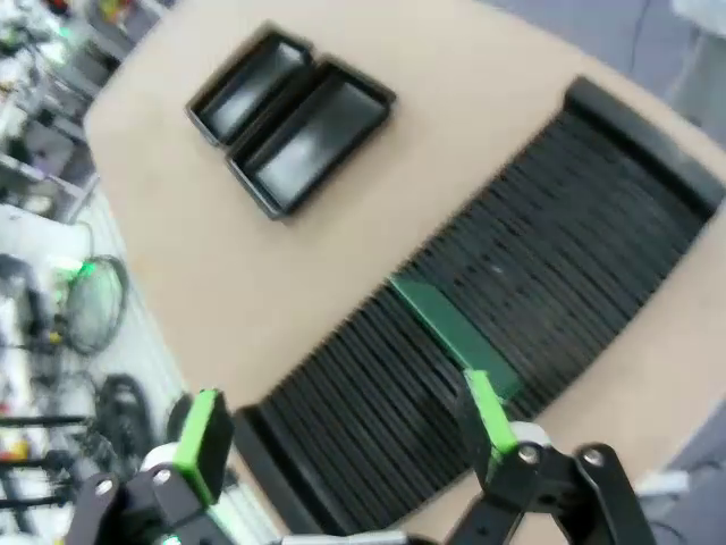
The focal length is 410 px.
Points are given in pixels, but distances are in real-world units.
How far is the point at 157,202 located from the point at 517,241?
0.51 metres

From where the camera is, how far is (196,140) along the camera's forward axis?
0.56 m

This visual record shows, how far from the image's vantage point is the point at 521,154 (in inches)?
13.62

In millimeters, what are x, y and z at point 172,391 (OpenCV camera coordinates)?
(-337, 193, 655)

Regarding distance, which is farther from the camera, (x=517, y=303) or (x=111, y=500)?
(x=517, y=303)

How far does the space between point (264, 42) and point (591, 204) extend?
0.51 m

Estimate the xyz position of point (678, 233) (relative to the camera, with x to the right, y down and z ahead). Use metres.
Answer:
(0.267, -0.041, 0.275)

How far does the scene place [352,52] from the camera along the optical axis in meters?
0.48

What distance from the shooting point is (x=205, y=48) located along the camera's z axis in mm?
631

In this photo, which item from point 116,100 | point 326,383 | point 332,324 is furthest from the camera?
point 116,100

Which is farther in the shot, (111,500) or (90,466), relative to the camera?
(90,466)

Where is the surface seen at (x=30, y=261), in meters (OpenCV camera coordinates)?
(-0.780, -0.046, 0.734)

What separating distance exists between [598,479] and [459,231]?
0.950 ft

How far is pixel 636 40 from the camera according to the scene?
1.19 meters

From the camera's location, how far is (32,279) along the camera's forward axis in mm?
941

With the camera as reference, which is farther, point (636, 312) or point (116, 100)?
point (116, 100)

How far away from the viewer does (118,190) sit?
2.040 ft

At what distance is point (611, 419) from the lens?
0.940 ft

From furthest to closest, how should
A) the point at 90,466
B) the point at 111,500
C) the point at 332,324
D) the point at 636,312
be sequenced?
1. the point at 90,466
2. the point at 332,324
3. the point at 636,312
4. the point at 111,500

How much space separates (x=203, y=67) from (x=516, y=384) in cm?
68.2

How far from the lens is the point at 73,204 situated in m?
2.27

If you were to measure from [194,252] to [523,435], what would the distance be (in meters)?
0.49

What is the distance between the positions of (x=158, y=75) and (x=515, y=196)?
723 mm
